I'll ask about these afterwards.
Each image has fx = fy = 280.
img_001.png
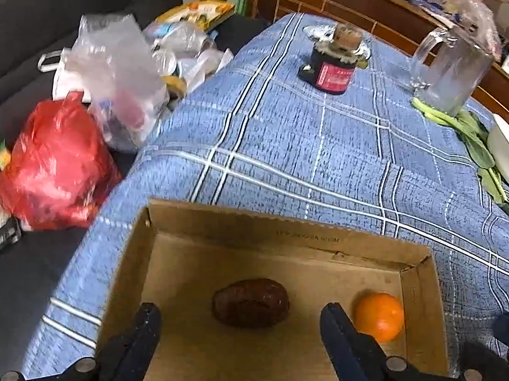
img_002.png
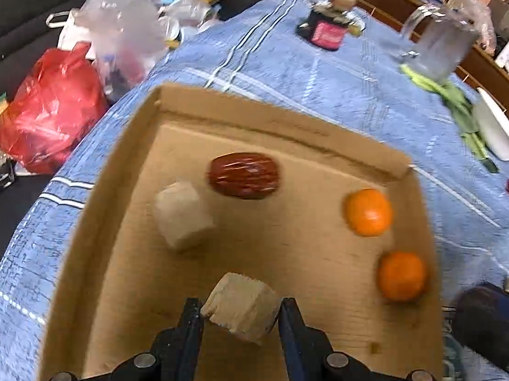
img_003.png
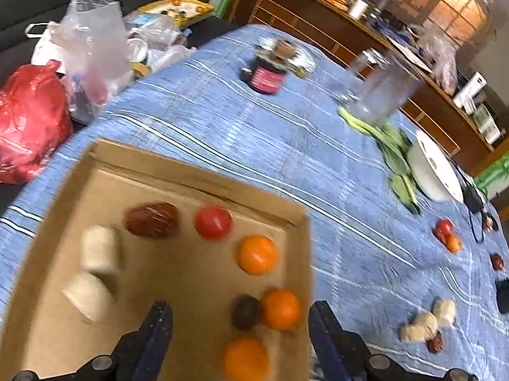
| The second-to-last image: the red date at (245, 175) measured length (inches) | 1.7 |
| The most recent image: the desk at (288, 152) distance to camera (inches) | 12.7 |
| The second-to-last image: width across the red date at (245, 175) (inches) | 1.1 |
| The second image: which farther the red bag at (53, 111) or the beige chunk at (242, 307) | red bag |
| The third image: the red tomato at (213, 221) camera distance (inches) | 9.1 |
